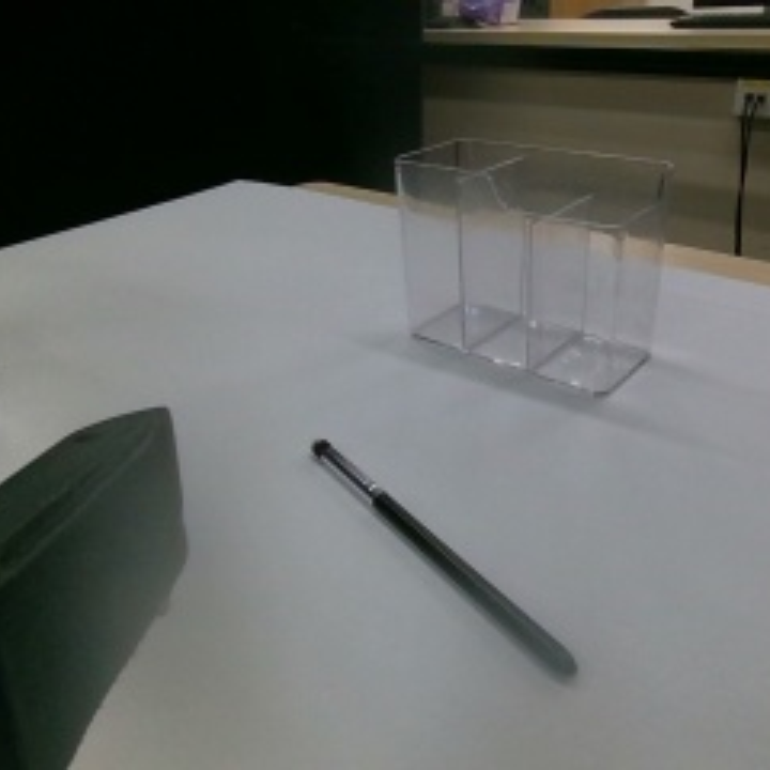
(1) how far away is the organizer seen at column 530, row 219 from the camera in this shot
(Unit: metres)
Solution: about 0.316 metres
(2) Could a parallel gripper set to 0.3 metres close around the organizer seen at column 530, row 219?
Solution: yes
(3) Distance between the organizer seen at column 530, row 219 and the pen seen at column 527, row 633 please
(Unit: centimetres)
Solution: about 18.3 centimetres
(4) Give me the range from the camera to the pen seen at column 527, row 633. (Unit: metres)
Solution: about 0.212 metres
